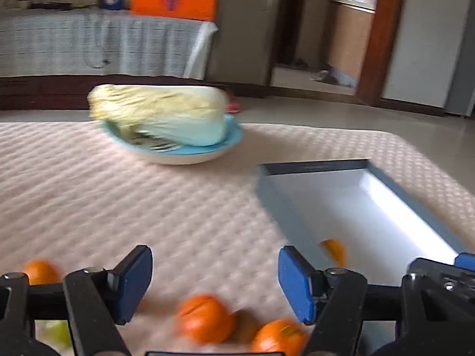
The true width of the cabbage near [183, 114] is 2.8 in.
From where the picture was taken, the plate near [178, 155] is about 17.8 in away.
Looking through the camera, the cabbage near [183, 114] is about 18.9 in away.
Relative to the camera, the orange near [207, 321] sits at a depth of 9.3 in.
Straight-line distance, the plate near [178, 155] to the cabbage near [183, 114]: 2.5 in.
